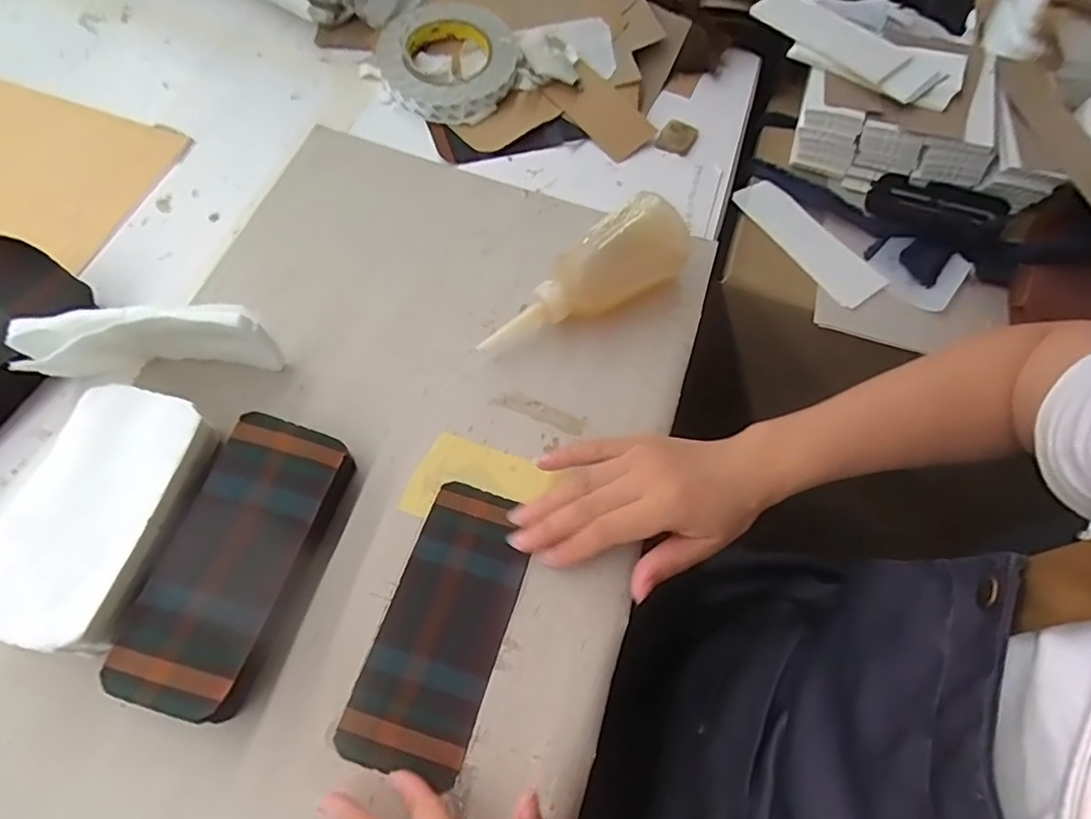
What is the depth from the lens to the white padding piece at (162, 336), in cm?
38.8
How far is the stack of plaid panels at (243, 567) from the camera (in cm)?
35.5
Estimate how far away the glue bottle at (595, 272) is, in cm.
43.7
